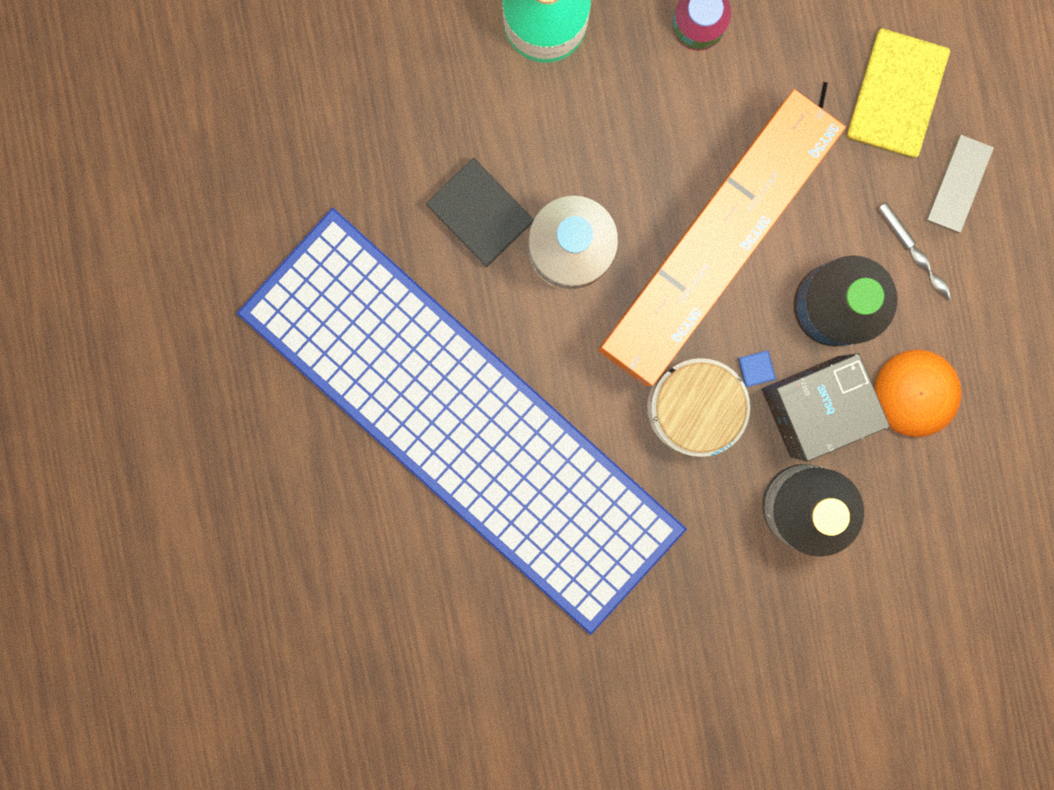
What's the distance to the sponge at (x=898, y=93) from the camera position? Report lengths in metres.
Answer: roughly 3.28 metres
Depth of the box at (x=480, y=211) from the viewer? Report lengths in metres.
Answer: roughly 3.27 metres
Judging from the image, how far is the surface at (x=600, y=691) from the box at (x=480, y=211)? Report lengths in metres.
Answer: roughly 0.45 metres
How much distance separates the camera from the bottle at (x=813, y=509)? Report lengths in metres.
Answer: roughly 3.02 metres
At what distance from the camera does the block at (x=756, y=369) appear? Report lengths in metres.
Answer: roughly 3.28 metres
